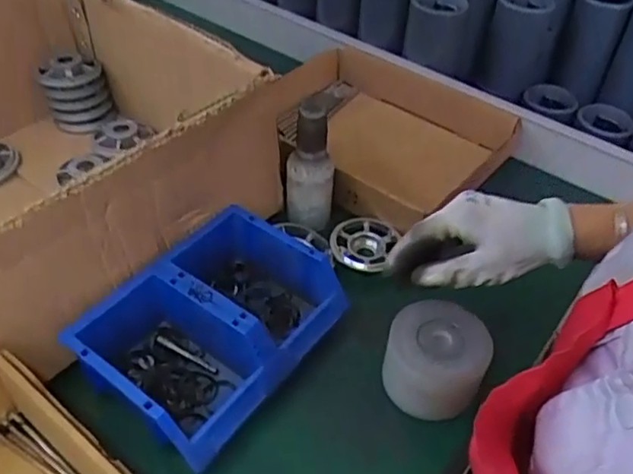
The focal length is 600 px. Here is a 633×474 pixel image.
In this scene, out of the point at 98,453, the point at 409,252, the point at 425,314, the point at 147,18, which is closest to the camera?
the point at 98,453

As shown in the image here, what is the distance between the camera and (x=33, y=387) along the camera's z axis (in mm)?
436

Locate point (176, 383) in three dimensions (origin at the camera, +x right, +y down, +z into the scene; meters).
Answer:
(-0.126, 0.132, 0.540)

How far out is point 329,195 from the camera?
662 millimetres

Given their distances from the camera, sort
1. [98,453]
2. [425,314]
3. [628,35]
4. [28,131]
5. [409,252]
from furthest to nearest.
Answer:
[628,35]
[28,131]
[425,314]
[409,252]
[98,453]

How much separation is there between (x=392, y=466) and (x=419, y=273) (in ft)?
0.545

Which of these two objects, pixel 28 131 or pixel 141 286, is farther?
pixel 28 131

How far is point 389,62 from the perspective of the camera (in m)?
0.923

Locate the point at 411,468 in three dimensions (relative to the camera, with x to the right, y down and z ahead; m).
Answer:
(0.079, 0.193, 0.498)

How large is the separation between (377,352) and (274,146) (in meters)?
0.240

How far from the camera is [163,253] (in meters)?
0.570

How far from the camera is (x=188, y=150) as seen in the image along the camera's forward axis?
0.550 meters

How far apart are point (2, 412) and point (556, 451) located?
41.7cm

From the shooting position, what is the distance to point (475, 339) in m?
0.512

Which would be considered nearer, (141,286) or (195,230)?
(141,286)

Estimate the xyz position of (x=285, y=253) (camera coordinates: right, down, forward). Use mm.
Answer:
(-30, 16, 585)

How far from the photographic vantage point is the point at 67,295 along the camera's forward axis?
0.508 meters

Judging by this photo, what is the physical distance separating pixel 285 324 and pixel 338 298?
0.212 feet

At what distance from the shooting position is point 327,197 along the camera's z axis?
0.661m

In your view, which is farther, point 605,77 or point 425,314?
point 605,77

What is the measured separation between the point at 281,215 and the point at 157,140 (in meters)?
0.214

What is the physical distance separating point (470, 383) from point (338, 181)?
27.4cm

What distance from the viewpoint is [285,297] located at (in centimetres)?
62.6
